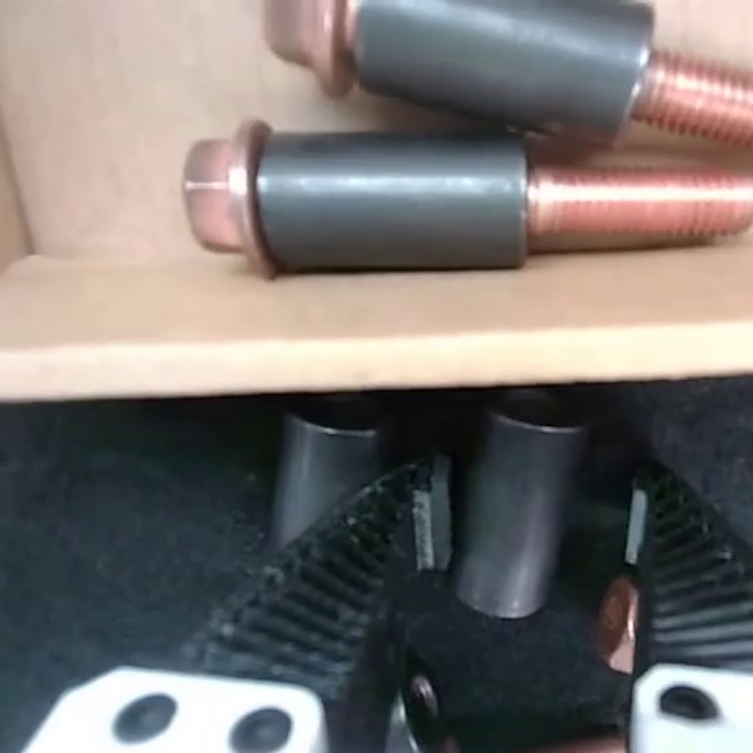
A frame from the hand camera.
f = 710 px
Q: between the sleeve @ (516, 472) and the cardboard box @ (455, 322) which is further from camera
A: sleeve
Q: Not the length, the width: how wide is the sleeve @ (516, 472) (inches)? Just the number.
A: 0.7
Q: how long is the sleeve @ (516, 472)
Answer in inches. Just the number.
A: 1.6
